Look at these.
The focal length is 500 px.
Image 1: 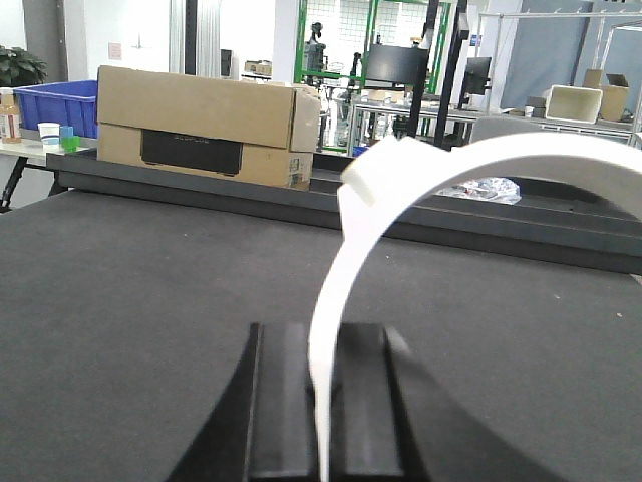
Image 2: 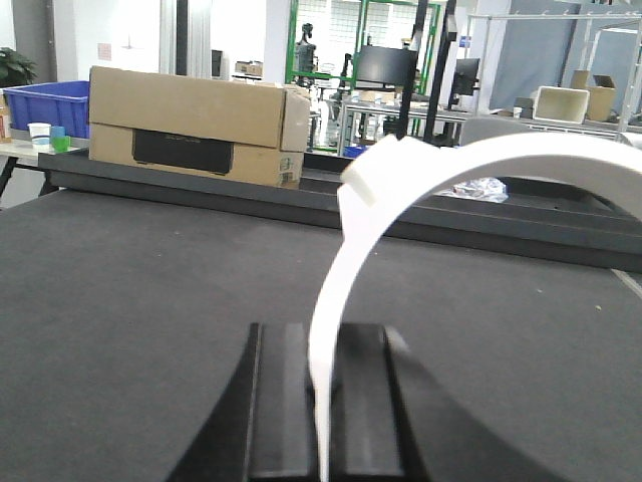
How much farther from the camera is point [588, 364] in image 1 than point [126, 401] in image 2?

140 millimetres

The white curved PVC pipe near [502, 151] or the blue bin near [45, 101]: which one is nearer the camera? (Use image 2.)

the white curved PVC pipe

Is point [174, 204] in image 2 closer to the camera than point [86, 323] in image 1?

no

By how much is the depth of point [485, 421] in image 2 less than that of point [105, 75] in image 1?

585 millimetres

